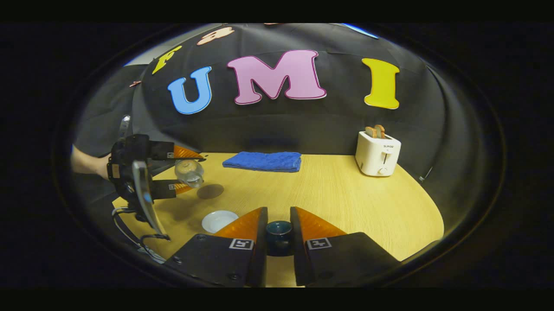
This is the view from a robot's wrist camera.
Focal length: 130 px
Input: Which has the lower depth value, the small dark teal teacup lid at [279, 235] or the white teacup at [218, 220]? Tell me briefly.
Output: The small dark teal teacup lid is closer.
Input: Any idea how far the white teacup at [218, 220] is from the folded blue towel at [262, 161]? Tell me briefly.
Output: Estimated: 37.9 centimetres.
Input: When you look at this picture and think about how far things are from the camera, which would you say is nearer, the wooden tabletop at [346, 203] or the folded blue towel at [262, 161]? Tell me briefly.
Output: The wooden tabletop, by the look of it.
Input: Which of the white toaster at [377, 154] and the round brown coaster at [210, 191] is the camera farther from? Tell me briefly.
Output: That's the round brown coaster.
